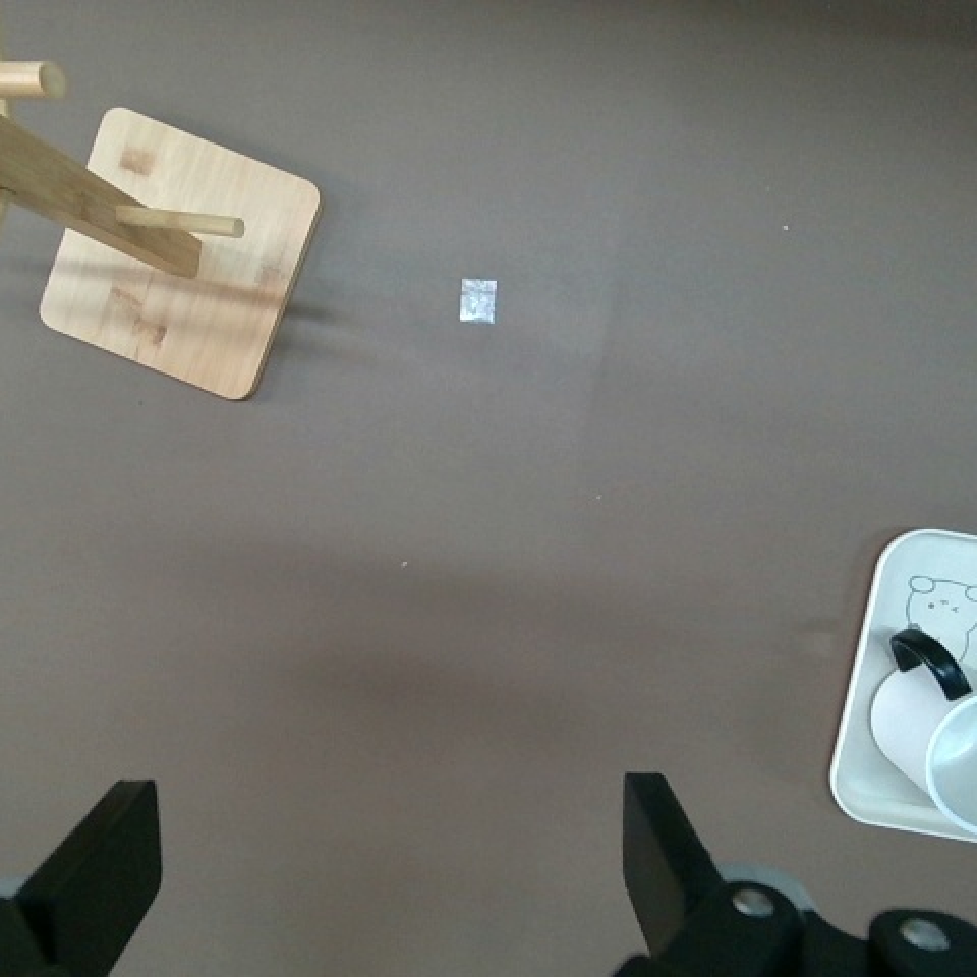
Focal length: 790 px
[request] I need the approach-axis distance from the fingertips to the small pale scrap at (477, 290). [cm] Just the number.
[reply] 40.0
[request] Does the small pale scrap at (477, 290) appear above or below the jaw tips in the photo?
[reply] above
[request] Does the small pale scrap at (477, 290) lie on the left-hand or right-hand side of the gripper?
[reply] right
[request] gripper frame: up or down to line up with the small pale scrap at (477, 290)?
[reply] up
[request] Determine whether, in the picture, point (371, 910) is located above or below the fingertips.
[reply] below
